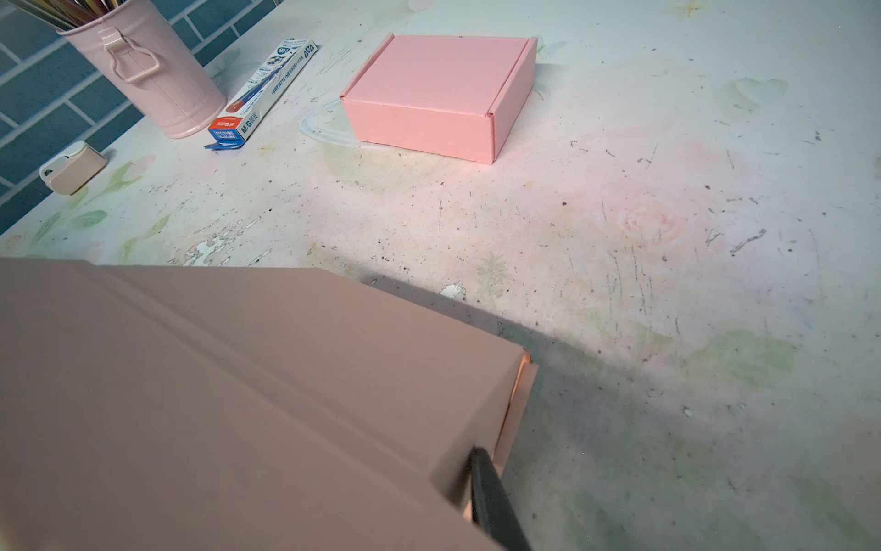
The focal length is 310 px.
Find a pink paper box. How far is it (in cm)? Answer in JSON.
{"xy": [436, 94], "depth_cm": 26.0}
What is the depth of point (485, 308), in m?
0.209
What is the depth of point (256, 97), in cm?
38.7
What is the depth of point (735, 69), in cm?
26.6
